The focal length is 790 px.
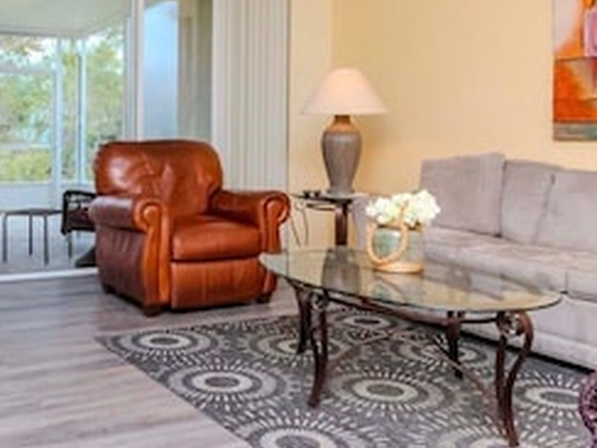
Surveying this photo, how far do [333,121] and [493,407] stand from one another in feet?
9.61

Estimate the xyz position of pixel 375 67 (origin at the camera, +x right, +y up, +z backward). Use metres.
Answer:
(0.55, 1.18, -5.95)

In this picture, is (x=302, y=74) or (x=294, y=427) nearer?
(x=294, y=427)

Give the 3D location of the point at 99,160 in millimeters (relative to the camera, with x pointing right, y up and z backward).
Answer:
(-1285, 408, -4926)

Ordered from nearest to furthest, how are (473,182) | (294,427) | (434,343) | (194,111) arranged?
(294,427) < (434,343) < (473,182) < (194,111)

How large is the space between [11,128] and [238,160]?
5.77 feet

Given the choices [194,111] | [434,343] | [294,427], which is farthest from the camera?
[194,111]

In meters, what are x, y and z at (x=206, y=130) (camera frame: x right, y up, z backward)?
(-0.70, 0.71, -5.93)

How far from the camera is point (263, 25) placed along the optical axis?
19.6 feet

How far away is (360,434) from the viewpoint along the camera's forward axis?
2.98m

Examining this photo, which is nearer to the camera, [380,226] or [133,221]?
[380,226]

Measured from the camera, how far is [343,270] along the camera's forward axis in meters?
3.45

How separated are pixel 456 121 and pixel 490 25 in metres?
0.65

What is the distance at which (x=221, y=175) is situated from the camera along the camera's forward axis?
5.34m

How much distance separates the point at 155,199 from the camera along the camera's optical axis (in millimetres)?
4568

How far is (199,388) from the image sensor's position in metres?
3.32

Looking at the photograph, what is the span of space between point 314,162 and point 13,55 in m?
2.55

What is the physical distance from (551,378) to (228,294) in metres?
1.73

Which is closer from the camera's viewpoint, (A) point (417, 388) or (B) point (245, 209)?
(A) point (417, 388)

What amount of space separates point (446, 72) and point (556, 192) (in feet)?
4.19

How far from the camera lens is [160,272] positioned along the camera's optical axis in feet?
14.4

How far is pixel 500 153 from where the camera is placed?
505cm

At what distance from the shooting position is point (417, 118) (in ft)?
18.5
